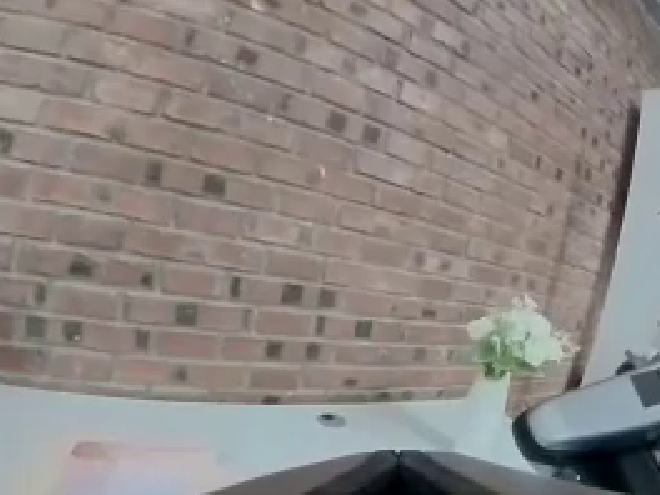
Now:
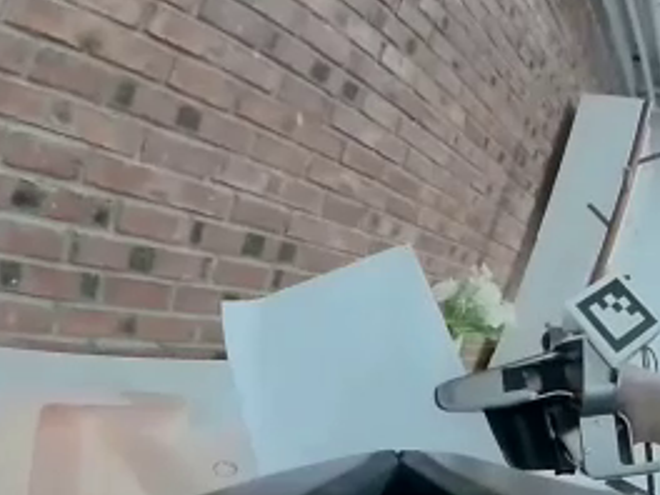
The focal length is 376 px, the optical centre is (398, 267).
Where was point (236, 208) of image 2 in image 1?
[270, 262]
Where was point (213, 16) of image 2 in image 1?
[223, 90]
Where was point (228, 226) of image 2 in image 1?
[265, 278]
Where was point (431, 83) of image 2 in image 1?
[461, 111]
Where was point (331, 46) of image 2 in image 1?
[344, 95]
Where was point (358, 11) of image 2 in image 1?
[367, 55]
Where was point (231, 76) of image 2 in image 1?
[248, 141]
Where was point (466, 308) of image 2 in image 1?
[503, 346]
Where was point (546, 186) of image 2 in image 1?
[620, 196]
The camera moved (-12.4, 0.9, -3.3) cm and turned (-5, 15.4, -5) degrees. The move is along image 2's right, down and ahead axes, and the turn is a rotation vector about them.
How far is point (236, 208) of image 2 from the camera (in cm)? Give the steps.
Match in image 1: (270, 262)
Lens distortion: too large to triangulate
Depth ≈ 63.1 cm
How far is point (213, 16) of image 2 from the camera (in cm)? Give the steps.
Match in image 1: (223, 90)
Lens distortion: too large to triangulate
Depth ≈ 49.0 cm
